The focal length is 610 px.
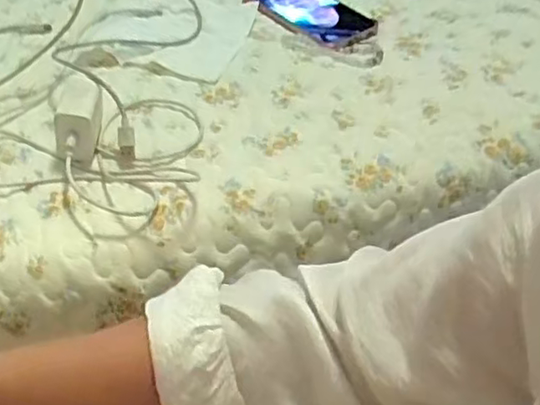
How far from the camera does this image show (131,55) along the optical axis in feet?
2.075

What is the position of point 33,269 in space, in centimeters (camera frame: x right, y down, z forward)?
(-17.1, 4.9, 44.0)

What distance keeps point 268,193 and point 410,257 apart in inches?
7.65

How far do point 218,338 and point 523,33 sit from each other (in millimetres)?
520

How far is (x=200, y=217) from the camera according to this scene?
0.481 m

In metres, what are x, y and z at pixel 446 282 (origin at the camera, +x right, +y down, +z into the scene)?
(0.082, 0.037, 0.283)

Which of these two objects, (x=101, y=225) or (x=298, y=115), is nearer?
(x=101, y=225)

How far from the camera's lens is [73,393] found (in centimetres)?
30.7

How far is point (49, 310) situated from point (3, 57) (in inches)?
13.23

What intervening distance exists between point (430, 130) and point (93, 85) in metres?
0.298

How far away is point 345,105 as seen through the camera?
0.582 meters

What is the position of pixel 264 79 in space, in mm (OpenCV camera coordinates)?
(-5, -121, 612)

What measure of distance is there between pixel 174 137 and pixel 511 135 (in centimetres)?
30.0

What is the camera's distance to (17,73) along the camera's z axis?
1.942 ft

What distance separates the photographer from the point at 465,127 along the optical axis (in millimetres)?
561

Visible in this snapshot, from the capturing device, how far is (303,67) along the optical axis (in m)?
0.623

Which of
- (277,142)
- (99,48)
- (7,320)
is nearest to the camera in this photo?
(7,320)

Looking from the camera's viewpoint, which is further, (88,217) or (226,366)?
(88,217)

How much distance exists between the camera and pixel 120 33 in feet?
2.341

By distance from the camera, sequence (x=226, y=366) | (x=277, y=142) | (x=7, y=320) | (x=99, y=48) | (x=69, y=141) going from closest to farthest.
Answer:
(x=226, y=366), (x=7, y=320), (x=69, y=141), (x=277, y=142), (x=99, y=48)

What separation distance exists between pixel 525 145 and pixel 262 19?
33.4cm

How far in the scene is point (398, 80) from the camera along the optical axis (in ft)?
1.974

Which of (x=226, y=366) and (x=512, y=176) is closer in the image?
(x=226, y=366)
